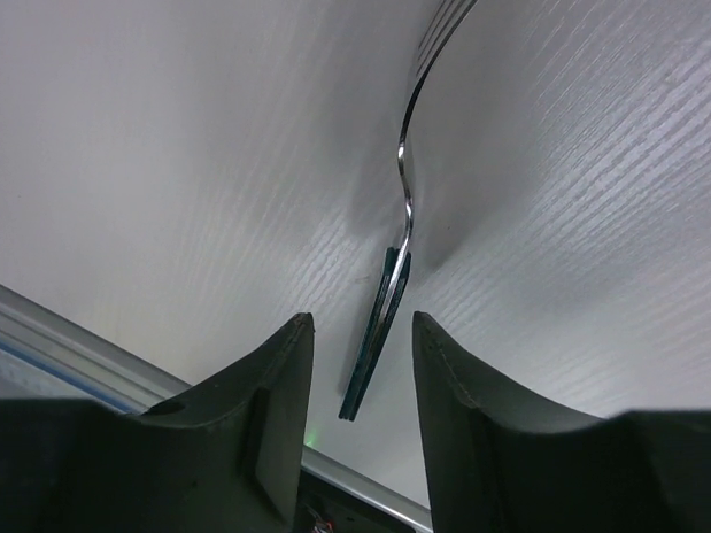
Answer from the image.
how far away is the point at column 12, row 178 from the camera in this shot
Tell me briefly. It's roughly 19.2 cm from the lens.
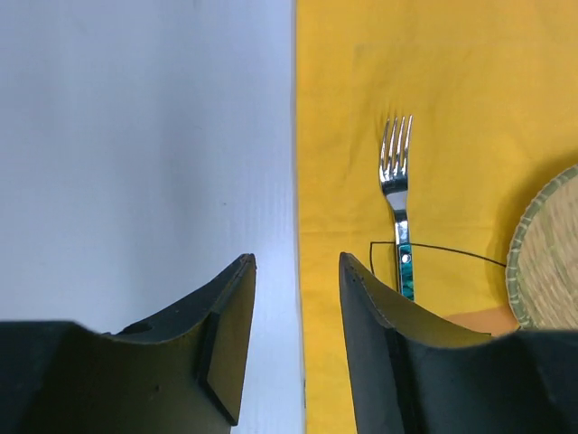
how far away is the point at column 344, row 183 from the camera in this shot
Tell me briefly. It's roughly 27.6 cm from the lens.
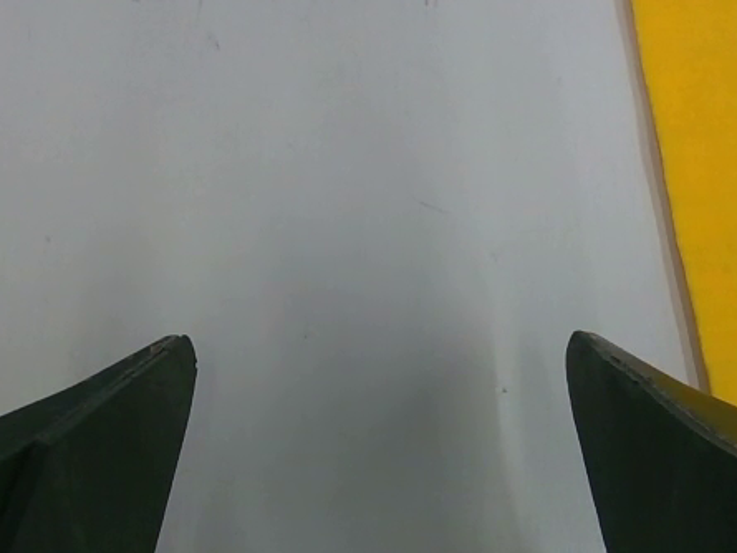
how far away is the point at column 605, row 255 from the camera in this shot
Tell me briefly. It's roughly 19.1 cm from the lens.
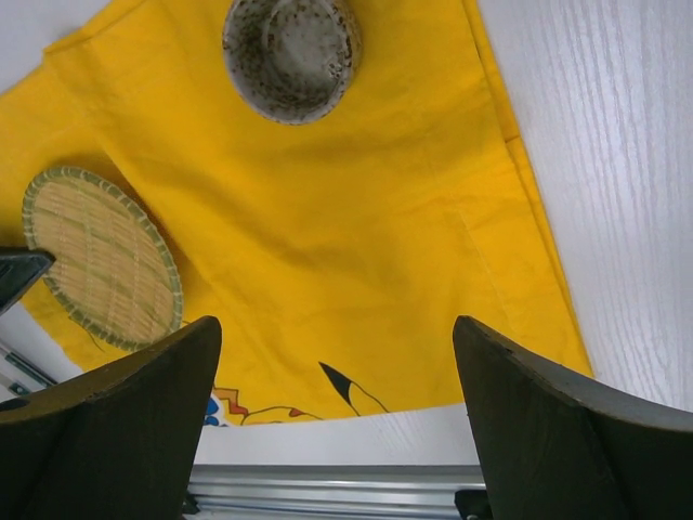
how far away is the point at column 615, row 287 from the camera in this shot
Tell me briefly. It's roughly 28.0 cm from the lens.
